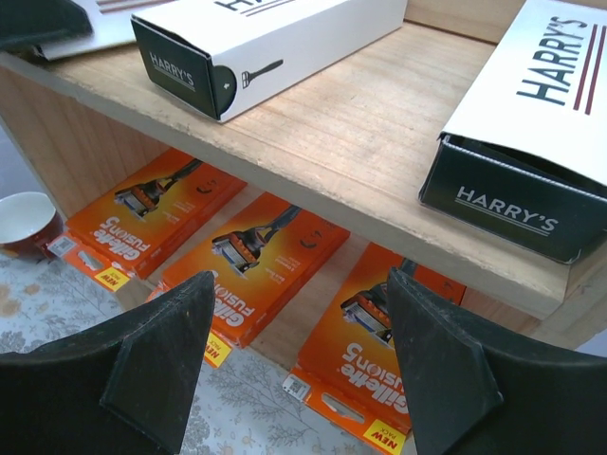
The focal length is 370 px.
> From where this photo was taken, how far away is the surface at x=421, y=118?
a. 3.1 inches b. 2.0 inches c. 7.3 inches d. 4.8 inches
c
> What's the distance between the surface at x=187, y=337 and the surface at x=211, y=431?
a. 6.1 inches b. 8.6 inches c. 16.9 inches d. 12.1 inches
c
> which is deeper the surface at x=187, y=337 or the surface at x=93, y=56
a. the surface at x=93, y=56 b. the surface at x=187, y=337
a
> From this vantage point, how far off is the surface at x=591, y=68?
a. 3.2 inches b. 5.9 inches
b
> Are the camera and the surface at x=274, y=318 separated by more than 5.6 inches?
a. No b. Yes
b
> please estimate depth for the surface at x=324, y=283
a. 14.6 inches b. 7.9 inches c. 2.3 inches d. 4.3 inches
a
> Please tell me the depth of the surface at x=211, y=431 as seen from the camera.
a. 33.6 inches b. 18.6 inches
b
